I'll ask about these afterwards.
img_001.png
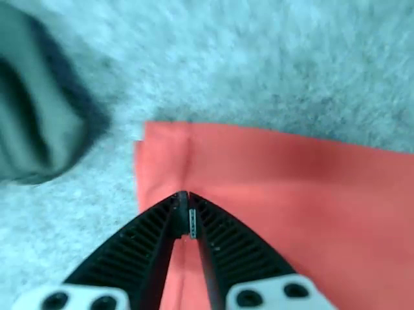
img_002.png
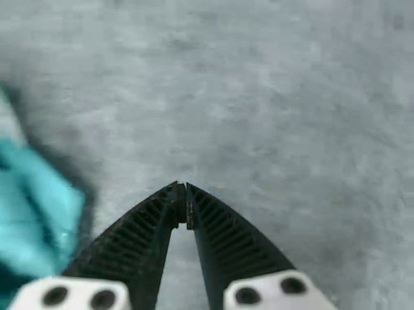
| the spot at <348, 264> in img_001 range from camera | 157 millimeters |
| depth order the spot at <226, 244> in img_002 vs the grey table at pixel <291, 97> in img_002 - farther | the grey table at pixel <291, 97> in img_002 |
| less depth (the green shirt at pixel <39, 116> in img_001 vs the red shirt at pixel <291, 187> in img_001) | the green shirt |
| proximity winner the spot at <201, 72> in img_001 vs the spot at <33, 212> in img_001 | the spot at <201, 72> in img_001 |
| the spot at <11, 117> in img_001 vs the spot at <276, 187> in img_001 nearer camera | the spot at <11, 117> in img_001 |
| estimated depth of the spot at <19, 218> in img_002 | 143 millimeters |
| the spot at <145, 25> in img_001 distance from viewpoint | 106 millimeters |
